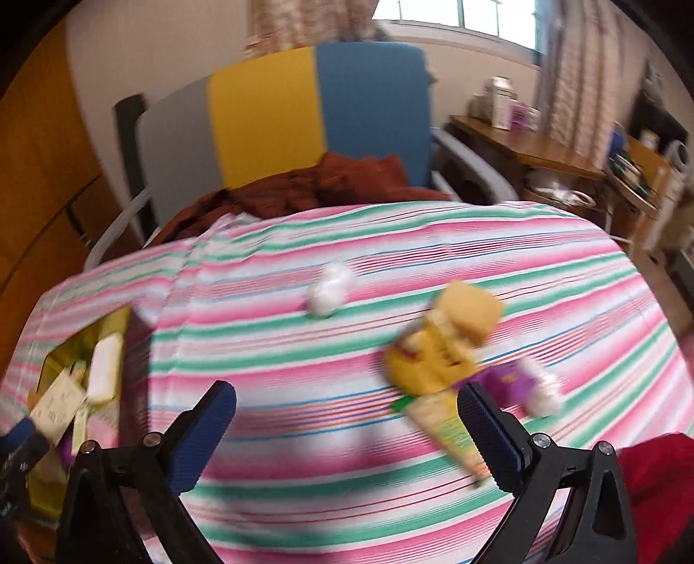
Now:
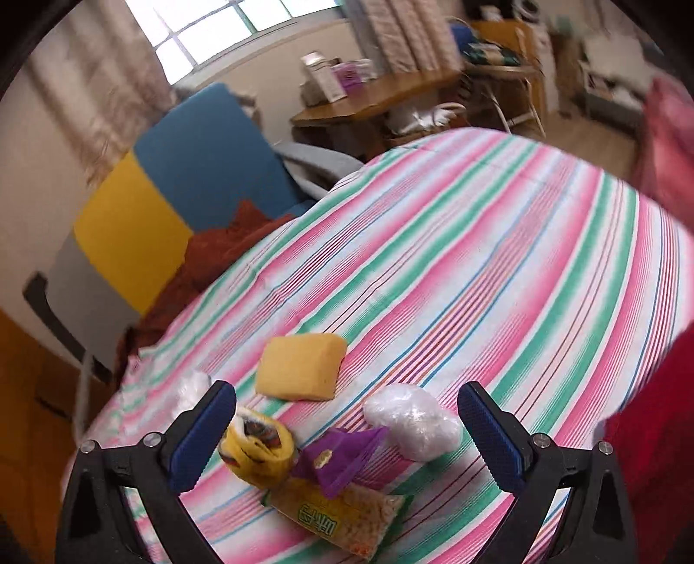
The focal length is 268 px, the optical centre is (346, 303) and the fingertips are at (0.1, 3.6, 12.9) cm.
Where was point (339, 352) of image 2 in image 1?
[497, 318]
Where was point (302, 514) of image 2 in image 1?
[444, 428]
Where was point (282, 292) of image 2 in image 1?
[451, 250]
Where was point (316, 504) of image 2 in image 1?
[459, 422]
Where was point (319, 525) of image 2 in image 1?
[455, 441]
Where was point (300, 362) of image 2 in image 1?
[484, 309]
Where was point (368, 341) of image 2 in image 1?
[514, 323]
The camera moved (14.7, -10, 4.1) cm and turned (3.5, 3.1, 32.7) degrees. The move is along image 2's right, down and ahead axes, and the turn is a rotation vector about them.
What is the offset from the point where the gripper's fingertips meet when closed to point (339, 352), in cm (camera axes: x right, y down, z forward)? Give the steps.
In image 1: (497, 318)
Lens distortion: too large to triangulate
Depth by eye ≈ 22.2 cm
Right of the camera = (x - centre x) * depth / focal length = (339 - 346) * 22.2 / 268 = -0.6 cm
Down from the camera = (y - centre y) * depth / focal length = (352 - 303) * 22.2 / 268 = 4.1 cm
From the fingertips = (right, down, depth) - fingertips = (-0.6, 4.1, 22.2) - (0.1, 3.6, 12.9) = (-0.7, 0.5, 9.3) cm
Would the fingertips close on that exact spot? no
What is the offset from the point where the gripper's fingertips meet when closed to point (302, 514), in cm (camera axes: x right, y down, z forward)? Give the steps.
In image 1: (444, 428)
Lens distortion: too large to triangulate
Depth by eye ≈ 14.8 cm
Right of the camera ≈ -3.1 cm
Down from the camera ≈ 15.4 cm
From the fingertips = (right, down, depth) - fingertips = (-3.1, 15.4, 14.8) - (0.1, 3.6, 12.9) = (-3.2, 11.8, 1.9) cm
Would the fingertips close on that exact spot? no
